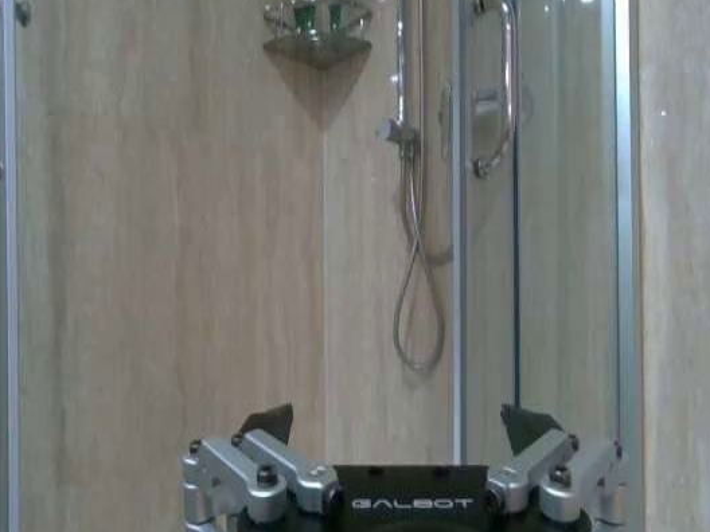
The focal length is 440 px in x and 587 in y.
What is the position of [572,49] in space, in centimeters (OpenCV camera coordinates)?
(42.3, -31.7, 82.8)

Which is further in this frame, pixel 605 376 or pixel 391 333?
pixel 391 333

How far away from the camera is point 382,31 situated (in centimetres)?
125.3

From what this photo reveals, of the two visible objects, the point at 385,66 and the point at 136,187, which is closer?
the point at 136,187

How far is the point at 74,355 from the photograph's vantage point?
3.179 feet

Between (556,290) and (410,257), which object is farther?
(410,257)

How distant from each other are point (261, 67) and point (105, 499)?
0.918m

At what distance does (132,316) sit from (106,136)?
314 millimetres

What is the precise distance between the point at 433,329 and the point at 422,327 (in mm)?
34

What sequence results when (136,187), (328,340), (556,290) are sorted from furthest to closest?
(328,340), (136,187), (556,290)

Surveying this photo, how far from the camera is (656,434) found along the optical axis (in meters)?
0.727

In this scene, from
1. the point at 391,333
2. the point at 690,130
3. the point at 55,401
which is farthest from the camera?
the point at 391,333

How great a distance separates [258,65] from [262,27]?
87mm

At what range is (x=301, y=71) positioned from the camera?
137.0 centimetres

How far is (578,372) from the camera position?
0.822 m

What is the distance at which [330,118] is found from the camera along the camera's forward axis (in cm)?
139.8

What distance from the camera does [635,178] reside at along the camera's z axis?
28.99 inches

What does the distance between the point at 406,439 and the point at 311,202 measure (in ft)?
2.016

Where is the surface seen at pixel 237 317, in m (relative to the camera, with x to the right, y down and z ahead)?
(-0.321, 0.106, 1.220)

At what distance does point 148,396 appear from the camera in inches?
41.98

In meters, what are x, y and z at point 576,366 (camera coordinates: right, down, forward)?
(0.432, 0.146, 0.827)

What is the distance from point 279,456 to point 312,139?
4.262ft

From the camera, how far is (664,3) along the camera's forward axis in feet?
2.352
